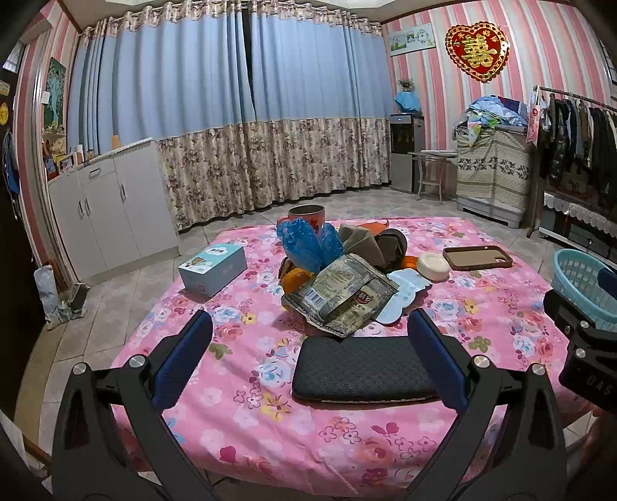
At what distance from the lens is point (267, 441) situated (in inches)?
5.82

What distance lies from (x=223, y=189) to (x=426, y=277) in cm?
226.1

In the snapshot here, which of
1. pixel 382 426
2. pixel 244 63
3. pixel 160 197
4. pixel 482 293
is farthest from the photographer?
pixel 244 63

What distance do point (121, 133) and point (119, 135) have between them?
1.19 inches

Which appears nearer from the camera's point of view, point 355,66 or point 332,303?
point 332,303

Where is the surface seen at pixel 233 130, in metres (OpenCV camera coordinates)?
(-0.730, -1.118, 2.059)

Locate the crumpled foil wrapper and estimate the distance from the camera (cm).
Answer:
[343, 295], 28.6 cm

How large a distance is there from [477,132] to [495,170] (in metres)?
0.387

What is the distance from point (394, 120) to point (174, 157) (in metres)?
2.601

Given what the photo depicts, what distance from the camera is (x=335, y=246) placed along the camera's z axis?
0.353 metres

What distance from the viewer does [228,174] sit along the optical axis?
2239 millimetres

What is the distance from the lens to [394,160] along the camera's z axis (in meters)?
2.864

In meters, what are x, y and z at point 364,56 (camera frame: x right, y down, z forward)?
(0.740, -2.498, 2.363)

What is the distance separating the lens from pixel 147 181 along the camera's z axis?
1.356m

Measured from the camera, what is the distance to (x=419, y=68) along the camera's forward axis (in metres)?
2.194

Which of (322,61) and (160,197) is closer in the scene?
(160,197)

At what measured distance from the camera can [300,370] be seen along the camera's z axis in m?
0.205

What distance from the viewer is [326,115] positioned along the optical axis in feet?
8.164
